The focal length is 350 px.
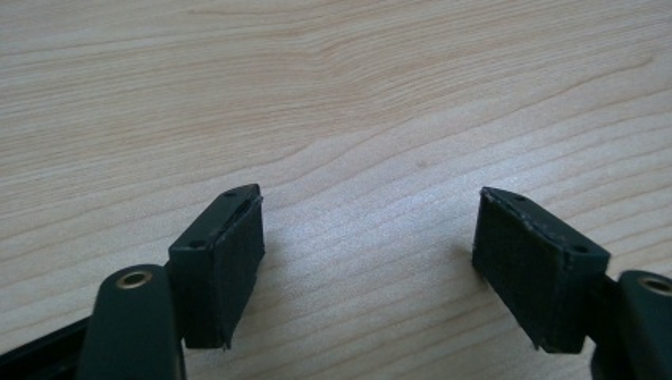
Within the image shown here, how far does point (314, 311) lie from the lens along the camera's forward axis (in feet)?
0.321

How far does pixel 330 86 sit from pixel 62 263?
111mm

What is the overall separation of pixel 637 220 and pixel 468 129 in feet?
0.203

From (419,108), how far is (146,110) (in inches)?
4.24

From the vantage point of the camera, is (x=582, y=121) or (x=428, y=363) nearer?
(x=428, y=363)

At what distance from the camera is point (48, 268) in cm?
10.4

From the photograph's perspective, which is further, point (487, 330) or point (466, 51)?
point (466, 51)

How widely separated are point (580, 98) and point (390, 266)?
108 millimetres

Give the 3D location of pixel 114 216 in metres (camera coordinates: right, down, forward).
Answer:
(-0.073, 0.008, 0.112)

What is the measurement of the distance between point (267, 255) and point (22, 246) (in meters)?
0.077

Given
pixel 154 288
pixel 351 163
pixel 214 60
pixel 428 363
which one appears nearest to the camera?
pixel 154 288

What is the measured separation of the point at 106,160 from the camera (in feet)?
0.404

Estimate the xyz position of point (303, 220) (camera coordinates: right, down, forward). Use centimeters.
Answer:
(-1.1, 1.0, 11.1)

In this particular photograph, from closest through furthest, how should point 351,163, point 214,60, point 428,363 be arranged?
point 428,363
point 351,163
point 214,60

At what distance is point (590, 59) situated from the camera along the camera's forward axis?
0.493 feet

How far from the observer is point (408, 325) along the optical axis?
3.77 inches

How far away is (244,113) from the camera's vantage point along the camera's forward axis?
134 mm

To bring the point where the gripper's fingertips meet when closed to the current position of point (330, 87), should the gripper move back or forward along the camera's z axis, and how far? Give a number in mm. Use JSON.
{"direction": "forward", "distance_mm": 28}

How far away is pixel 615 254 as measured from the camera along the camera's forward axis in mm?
106

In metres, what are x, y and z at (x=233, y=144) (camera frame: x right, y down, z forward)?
(-0.038, -0.017, 0.127)

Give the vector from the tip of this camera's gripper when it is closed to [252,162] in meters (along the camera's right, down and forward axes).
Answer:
(-0.039, -0.018, 0.009)

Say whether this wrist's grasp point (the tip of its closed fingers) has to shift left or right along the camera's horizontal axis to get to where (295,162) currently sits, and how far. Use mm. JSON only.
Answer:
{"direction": "left", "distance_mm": 24}

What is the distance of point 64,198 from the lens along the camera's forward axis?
0.116 m

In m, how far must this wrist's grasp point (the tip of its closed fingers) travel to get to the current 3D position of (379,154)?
0.024

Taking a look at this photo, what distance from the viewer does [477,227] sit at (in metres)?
0.091

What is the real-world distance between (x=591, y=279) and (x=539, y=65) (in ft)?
0.386
